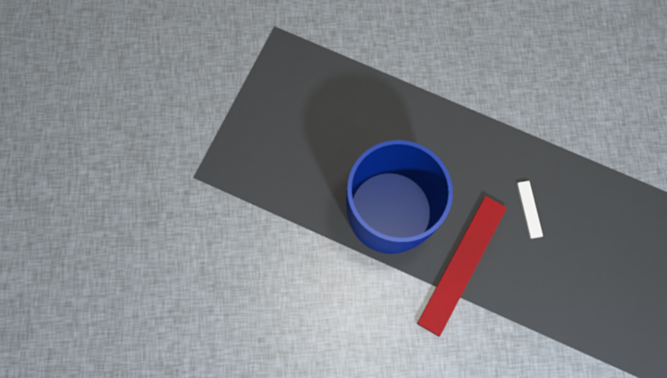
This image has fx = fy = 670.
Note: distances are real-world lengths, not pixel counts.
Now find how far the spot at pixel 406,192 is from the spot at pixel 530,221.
around 15cm
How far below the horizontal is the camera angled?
around 74 deg
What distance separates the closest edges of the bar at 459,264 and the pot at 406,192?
around 4cm
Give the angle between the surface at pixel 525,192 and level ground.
around 0 deg
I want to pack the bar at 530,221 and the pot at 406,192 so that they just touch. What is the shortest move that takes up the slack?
around 10cm
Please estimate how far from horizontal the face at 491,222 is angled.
around 0 deg
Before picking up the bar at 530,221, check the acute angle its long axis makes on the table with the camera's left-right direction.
around 81 deg
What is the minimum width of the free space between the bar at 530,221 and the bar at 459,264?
around 2cm
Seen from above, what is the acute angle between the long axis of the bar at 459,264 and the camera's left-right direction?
around 60 deg
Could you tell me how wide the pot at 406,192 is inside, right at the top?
around 10cm
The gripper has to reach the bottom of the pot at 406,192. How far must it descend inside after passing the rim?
around 9cm
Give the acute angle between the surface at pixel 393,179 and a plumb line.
around 90 deg
